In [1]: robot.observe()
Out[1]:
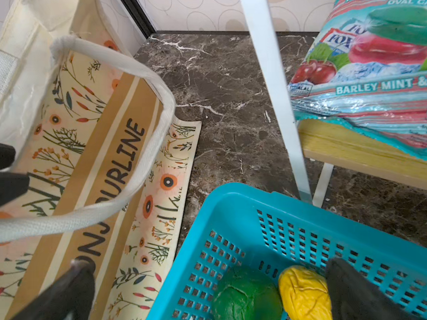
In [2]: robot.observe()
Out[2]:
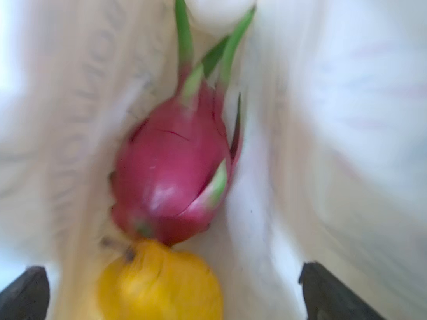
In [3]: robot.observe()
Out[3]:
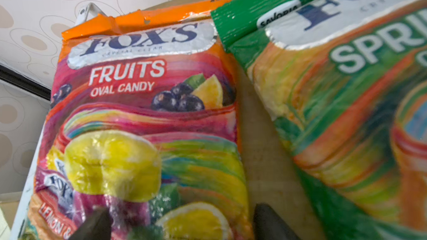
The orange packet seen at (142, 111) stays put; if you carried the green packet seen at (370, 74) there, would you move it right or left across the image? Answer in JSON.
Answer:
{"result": "left"}
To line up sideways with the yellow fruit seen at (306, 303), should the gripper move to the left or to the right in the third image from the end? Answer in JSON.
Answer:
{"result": "right"}
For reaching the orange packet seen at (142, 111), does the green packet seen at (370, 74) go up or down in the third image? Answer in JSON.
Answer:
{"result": "down"}
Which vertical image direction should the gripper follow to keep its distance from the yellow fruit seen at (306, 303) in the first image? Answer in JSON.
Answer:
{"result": "up"}
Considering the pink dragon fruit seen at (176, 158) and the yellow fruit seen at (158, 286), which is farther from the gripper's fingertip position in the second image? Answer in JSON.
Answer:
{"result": "pink dragon fruit"}
